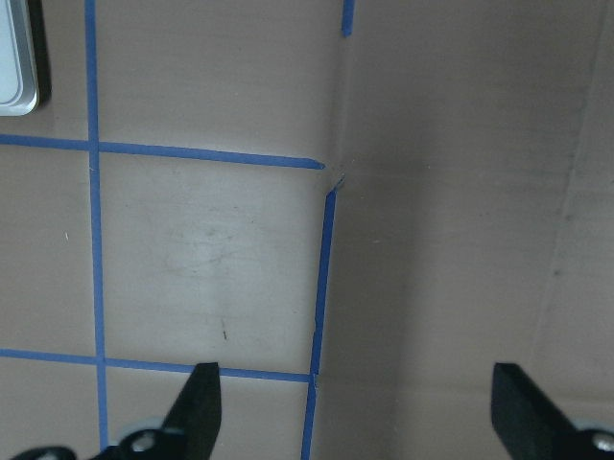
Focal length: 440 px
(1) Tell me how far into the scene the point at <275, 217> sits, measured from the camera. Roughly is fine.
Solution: 45 cm
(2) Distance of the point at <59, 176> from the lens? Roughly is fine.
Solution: 44 cm
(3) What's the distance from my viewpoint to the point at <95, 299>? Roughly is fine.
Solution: 47 cm
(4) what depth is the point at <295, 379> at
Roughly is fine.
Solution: 49 cm
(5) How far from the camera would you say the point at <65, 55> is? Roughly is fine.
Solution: 42 cm
